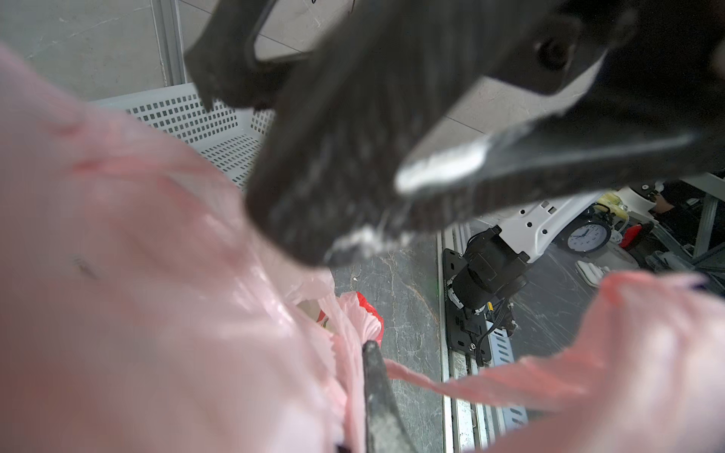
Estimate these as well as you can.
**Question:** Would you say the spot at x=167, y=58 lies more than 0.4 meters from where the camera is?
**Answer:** Yes.

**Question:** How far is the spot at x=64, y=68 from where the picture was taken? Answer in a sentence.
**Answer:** Seen from the camera, the spot at x=64, y=68 lies at a depth of 0.435 meters.

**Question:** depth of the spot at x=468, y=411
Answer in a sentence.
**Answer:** The image puts the spot at x=468, y=411 at a depth of 0.336 meters.

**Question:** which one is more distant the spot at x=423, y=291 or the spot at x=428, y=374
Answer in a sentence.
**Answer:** Between the spot at x=423, y=291 and the spot at x=428, y=374, the one lying at greater depth is the spot at x=423, y=291.

